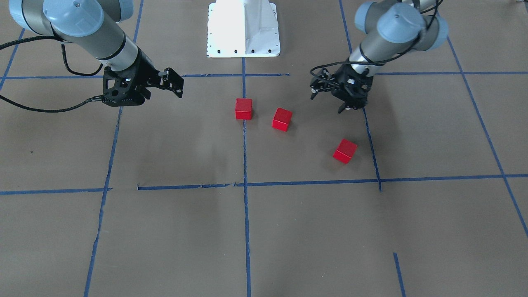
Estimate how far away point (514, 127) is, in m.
0.962
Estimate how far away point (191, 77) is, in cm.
98.1
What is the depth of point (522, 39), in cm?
112.8
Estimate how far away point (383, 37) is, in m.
0.575
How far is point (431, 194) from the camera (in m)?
0.848
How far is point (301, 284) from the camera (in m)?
0.729
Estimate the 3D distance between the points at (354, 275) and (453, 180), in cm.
43.2
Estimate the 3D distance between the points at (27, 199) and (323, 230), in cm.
82.4
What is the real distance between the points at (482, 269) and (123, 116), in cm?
113.2
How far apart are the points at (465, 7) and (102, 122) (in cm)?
147.2
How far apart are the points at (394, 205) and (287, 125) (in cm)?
39.3
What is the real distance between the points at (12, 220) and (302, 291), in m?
0.794
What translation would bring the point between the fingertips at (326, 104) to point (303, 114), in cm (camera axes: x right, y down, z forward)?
-5.0, 1.5, 11.2
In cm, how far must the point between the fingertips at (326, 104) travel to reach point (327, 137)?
12.6
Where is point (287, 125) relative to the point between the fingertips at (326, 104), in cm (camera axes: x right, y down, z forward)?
-10.8, 5.6, 6.1
